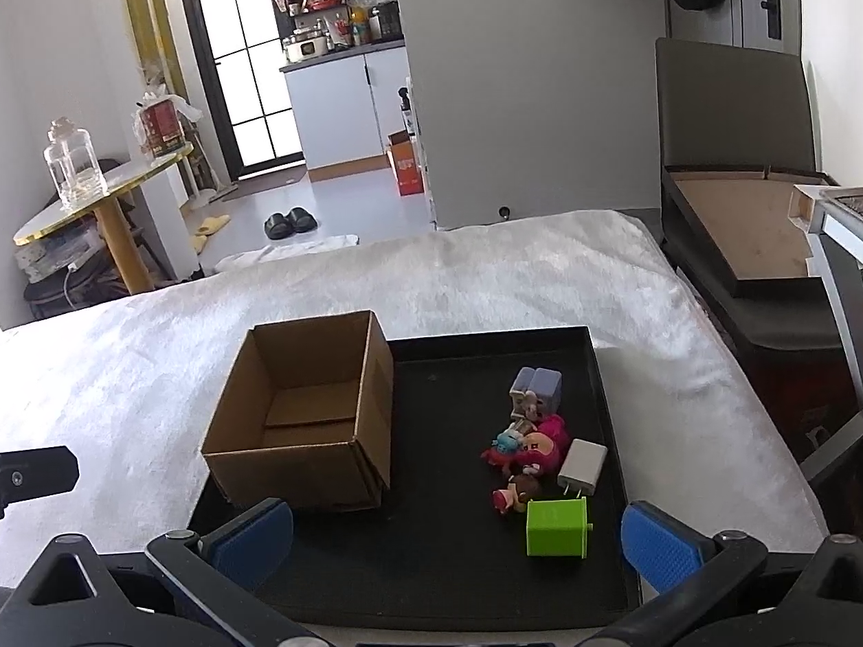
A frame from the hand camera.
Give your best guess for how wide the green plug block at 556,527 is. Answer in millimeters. 53 millimeters.
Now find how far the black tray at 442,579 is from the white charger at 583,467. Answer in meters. 0.163 meters.
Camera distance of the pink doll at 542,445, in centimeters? 46.6 centimeters.
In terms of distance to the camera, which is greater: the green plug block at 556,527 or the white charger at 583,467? The white charger.
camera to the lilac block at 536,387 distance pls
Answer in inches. 20.1 inches.
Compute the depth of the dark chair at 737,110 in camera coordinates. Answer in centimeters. 81.1 centimeters.
